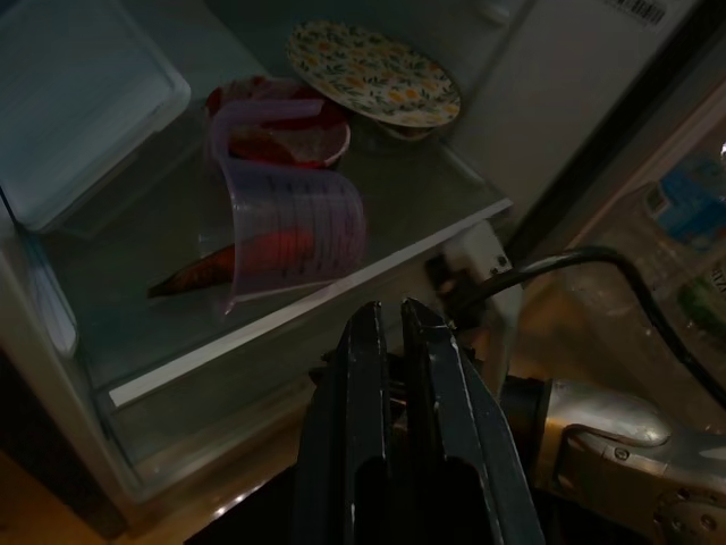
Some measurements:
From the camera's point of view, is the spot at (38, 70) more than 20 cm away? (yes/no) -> Yes.
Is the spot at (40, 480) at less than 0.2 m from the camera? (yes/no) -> No.
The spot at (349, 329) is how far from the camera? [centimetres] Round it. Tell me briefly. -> The depth of the spot at (349, 329) is 9 cm.
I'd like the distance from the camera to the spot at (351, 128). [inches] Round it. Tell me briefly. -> The spot at (351, 128) sits 17 in from the camera.
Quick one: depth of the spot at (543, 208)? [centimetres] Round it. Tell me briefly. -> Relative to the camera, the spot at (543, 208) sits at a depth of 49 cm.
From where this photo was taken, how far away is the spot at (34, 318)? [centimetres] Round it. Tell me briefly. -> Relative to the camera, the spot at (34, 318) sits at a depth of 18 cm.
